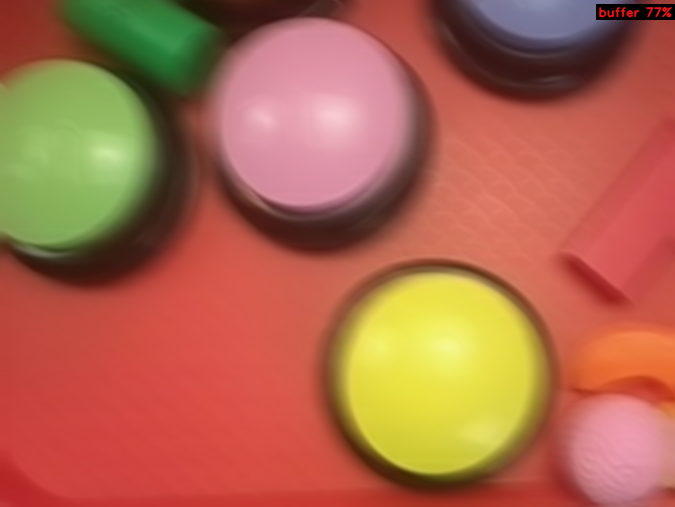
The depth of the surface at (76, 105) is 11.3 inches.
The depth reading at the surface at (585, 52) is 10.9 inches.
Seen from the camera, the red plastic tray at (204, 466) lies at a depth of 11.1 inches.
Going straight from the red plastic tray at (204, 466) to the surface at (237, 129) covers 5.0 inches.
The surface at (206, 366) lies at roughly 11.4 inches from the camera.
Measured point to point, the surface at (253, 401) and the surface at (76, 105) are 5.0 inches apart.
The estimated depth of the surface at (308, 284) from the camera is 11.5 inches.
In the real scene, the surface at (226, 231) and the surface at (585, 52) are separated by 6.1 inches, point to point.
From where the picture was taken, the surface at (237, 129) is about 10.8 inches away.
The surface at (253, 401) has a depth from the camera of 11.2 inches.
